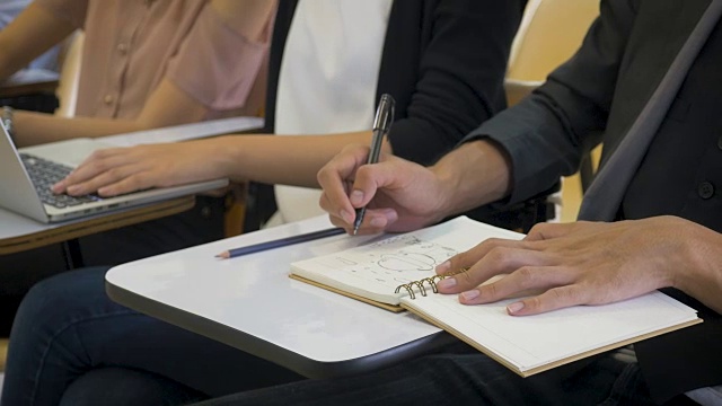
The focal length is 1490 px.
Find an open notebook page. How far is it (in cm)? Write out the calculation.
Pixel: (551, 326)
Edges: (404, 306), (697, 321)
Size in pixels = sqrt((697 - 404)^2 + (321 - 306)^2) = 293 px
True size: about 22.2 cm
Distance from the camera = focal length * true size / size in pixels = 1490 * 22.2 / 293 = 112.9 cm
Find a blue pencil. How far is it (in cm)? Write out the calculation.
Pixel: (280, 243)
Edges: (216, 256), (343, 229)
Size in pixels = sqrt((343 - 216)^2 + (256 - 229)^2) = 130 px
True size: about 11.9 cm
Distance from the camera = focal length * true size / size in pixels = 1490 * 11.9 / 130 = 136.4 cm
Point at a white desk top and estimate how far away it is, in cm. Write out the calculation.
Pixel: (272, 305)
Edges: (109, 271), (445, 342)
Size in pixels = sqrt((445 - 109)^2 + (342 - 271)^2) = 343 px
True size: about 27.3 cm
Distance from the camera = focal length * true size / size in pixels = 1490 * 27.3 / 343 = 118.6 cm
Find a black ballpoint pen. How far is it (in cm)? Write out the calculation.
Pixel: (377, 142)
Edges: (354, 235), (388, 95)
Size in pixels = sqrt((388 - 354)^2 + (235 - 95)^2) = 144 px
True size: about 13.9 cm
Distance from the camera = focal length * true size / size in pixels = 1490 * 13.9 / 144 = 143.8 cm
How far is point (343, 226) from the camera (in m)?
1.40
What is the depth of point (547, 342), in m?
1.10
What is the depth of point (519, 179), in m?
1.53
